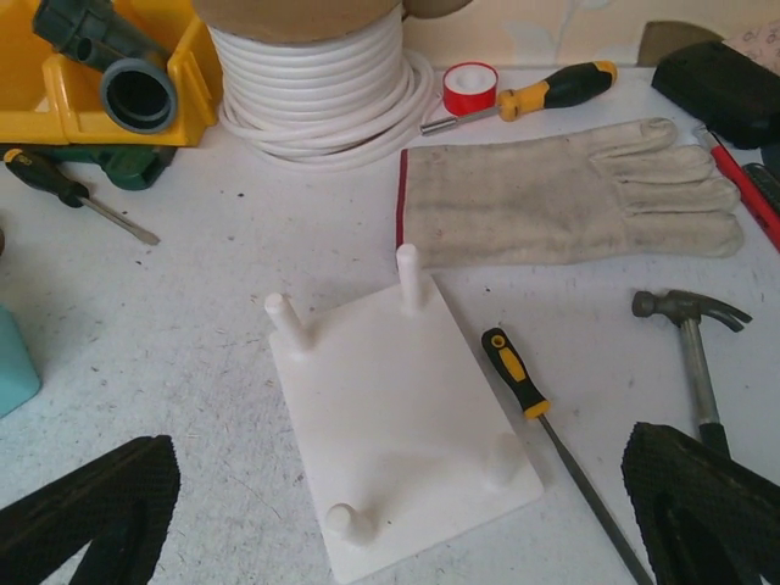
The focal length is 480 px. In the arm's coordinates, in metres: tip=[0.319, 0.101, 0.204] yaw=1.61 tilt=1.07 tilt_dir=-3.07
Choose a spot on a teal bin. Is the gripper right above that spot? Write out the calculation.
Teal bin: pixel (20, 383)
Spot straight below the gripper: (421, 552)
Gap right in the image ~ -0.267 m
Gap up in the image ~ 0.100 m
Image right, in the arm's axes = (cos(yaw), sin(yaw)) = (cos(1.61), sin(1.61)) = (-0.039, 0.999)
Image up, in the arm's axes = (-sin(yaw), cos(yaw)) = (-0.999, -0.039)
Move = gap right * image right + gap up * image up = -0.267 * (-0.039, 0.999) + 0.100 * (-0.999, -0.039) = (-0.089, -0.271) m
Goal = tip + move = (0.319, 0.101) + (-0.089, -0.271) = (0.230, -0.170) m
Distance to move = sqrt((-0.089)**2 + (-0.271)**2) = 0.285 m
Lined up (within 0.02 m)? 0.285 >= 0.02, so no
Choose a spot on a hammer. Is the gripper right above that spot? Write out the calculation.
Hammer: pixel (684, 307)
Spot straight below the gripper: (421, 552)
Gap right in the image ~ 0.173 m
Gap up in the image ~ 0.134 m
Image right, in the arm's axes = (cos(yaw), sin(yaw)) = (cos(1.61), sin(1.61)) = (-0.039, 0.999)
Image up, in the arm's axes = (-sin(yaw), cos(yaw)) = (-0.999, -0.039)
Move = gap right * image right + gap up * image up = 0.173 * (-0.039, 0.999) + 0.134 * (-0.999, -0.039) = (-0.141, 0.168) m
Goal = tip + move = (0.319, 0.101) + (-0.141, 0.168) = (0.178, 0.269) m
Distance to move = sqrt((-0.141)**2 + 0.168**2) = 0.219 m
Lined up (within 0.02 m)? 0.219 >= 0.02, so no
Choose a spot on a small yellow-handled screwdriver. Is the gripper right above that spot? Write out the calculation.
Small yellow-handled screwdriver: pixel (575, 84)
Spot straight below the gripper: (421, 552)
Gap right in the image ~ 0.151 m
Gap up in the image ~ 0.358 m
Image right, in the arm's axes = (cos(yaw), sin(yaw)) = (cos(1.61), sin(1.61)) = (-0.039, 0.999)
Image up, in the arm's axes = (-sin(yaw), cos(yaw)) = (-0.999, -0.039)
Move = gap right * image right + gap up * image up = 0.151 * (-0.039, 0.999) + 0.358 * (-0.999, -0.039) = (-0.364, 0.137) m
Goal = tip + move = (0.319, 0.101) + (-0.364, 0.137) = (-0.045, 0.238) m
Distance to move = sqrt((-0.364)**2 + 0.137**2) = 0.389 m
Lined up (within 0.02 m)? 0.389 >= 0.02, so no
